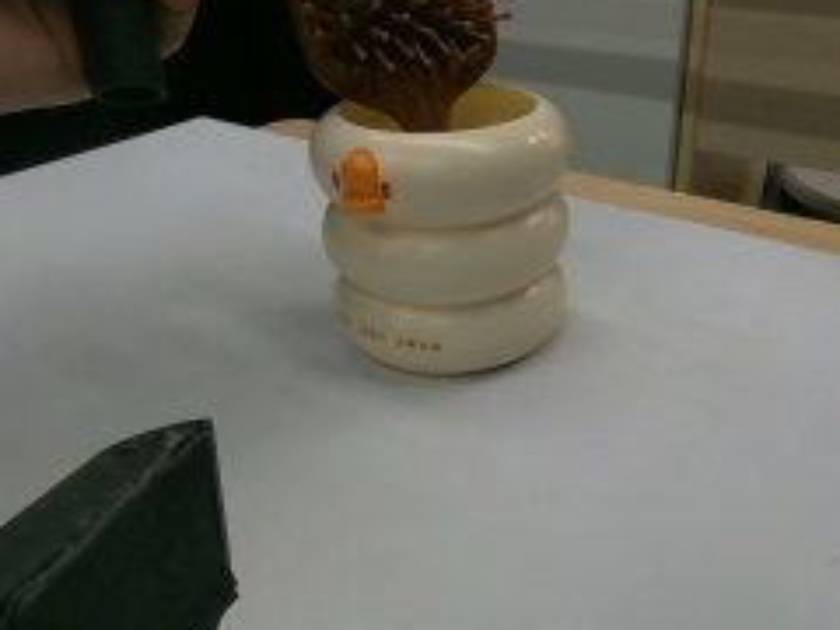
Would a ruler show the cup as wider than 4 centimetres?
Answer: yes
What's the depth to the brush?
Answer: It's about 28.6 centimetres away.
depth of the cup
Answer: Maybe 28.4 centimetres.
